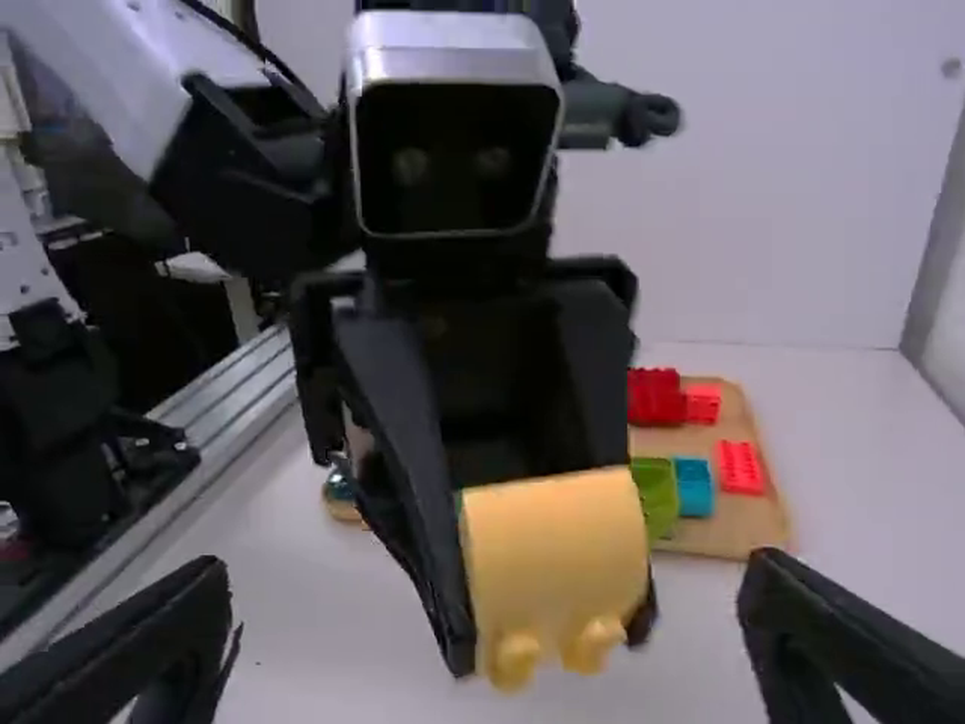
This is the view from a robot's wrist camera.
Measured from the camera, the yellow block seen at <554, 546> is 10.2 cm away.
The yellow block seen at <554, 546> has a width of 3.1 cm.
